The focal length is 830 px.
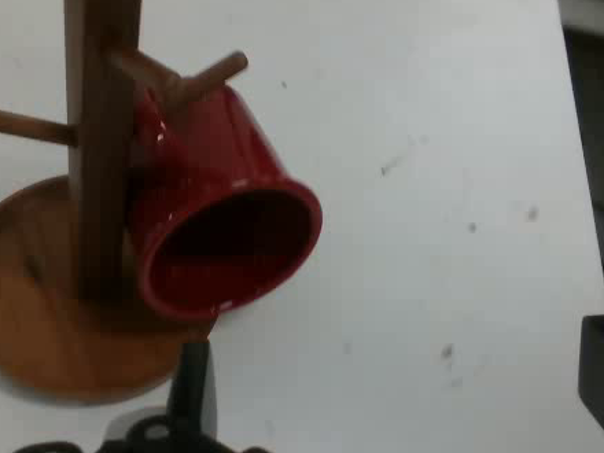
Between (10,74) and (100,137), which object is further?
(10,74)

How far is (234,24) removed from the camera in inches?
25.53

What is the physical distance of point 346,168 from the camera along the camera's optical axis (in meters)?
0.584

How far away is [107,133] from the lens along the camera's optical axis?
35.8cm

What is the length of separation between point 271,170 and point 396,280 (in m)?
0.172

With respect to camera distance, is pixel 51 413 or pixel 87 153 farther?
pixel 51 413

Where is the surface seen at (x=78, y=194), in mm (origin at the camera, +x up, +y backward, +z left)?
(15, -387, 105)

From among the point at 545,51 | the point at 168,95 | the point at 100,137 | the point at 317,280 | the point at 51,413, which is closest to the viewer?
the point at 168,95

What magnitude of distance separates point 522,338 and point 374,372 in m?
0.104

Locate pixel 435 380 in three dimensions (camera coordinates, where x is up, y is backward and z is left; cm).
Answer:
(-9.2, -49.7, -7.9)

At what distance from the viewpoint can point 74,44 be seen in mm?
324

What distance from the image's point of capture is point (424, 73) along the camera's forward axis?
25.95 inches

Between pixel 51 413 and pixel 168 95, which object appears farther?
pixel 51 413

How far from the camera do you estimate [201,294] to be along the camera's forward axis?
0.448 meters

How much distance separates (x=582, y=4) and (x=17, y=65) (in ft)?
3.373

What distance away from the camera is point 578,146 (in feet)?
2.110

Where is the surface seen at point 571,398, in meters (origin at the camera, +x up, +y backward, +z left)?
(-0.104, -0.510, -0.162)

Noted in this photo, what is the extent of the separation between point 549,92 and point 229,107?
1.130 feet

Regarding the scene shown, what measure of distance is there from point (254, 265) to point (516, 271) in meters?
0.195

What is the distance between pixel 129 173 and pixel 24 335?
4.69 inches

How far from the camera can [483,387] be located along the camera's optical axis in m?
0.502

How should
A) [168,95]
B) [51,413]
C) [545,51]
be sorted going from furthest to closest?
1. [545,51]
2. [51,413]
3. [168,95]

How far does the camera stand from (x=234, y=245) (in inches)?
18.55
